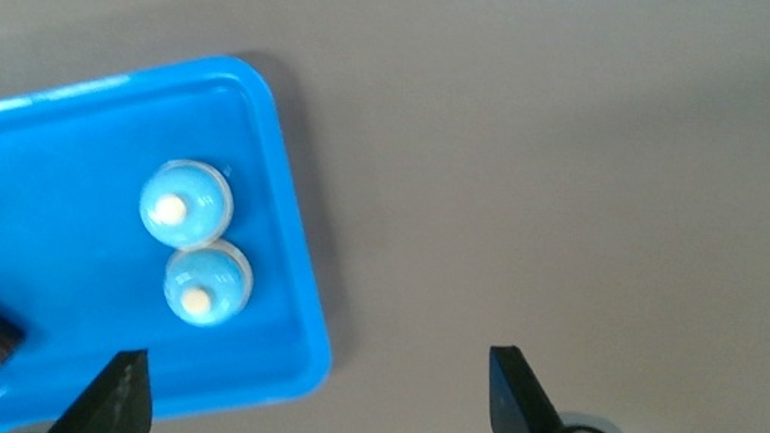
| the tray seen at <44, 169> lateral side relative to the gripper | Left. |
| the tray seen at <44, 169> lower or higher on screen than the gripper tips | Higher. |
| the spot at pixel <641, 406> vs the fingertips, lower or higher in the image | Lower. |
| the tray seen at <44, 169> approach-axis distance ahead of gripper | 27.7 centimeters. |
